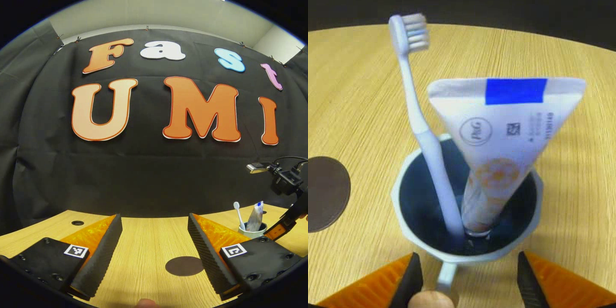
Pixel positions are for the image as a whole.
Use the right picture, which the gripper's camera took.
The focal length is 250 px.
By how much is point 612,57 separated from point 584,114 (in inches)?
8.32

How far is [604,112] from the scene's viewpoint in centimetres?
28.3

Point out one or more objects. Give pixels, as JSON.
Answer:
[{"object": "cup", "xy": [414, 236]}, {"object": "coaster", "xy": [316, 195]}, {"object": "upright toothbrush", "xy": [435, 163]}]

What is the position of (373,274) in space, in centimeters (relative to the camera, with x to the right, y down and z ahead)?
(-4.9, 7.6, 11.4)

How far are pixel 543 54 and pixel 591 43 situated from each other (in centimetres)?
12.9

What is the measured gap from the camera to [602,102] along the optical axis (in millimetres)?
294

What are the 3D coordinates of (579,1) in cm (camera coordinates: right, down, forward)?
(19.7, -29.0, 30.1)

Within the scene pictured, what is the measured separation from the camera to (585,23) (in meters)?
0.339

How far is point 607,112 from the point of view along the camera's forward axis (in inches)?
11.14

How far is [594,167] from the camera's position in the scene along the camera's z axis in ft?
0.777

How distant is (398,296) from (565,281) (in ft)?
0.274

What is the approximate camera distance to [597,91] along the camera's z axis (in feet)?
1.006

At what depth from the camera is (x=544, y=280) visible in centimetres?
10.7

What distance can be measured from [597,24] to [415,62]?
331mm

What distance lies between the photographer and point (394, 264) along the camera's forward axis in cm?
12.9
